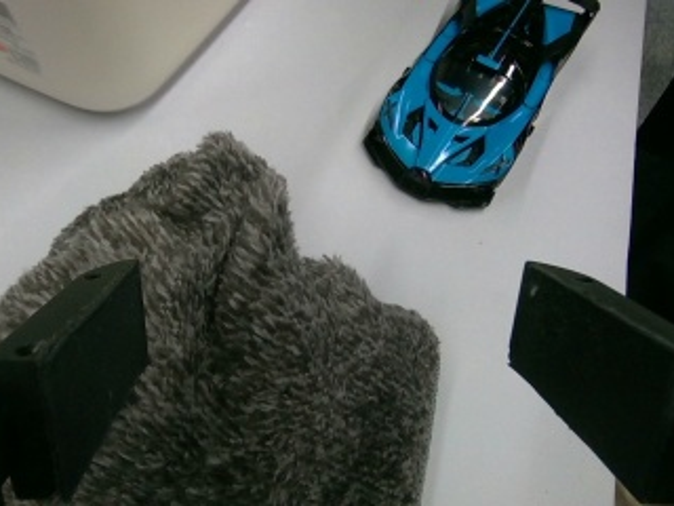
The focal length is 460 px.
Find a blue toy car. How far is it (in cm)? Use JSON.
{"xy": [447, 133], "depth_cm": 21.1}
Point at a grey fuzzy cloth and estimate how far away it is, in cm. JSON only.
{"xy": [276, 416], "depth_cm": 11.2}
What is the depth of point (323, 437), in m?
0.118
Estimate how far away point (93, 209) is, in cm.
16.2
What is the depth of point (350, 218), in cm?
21.3
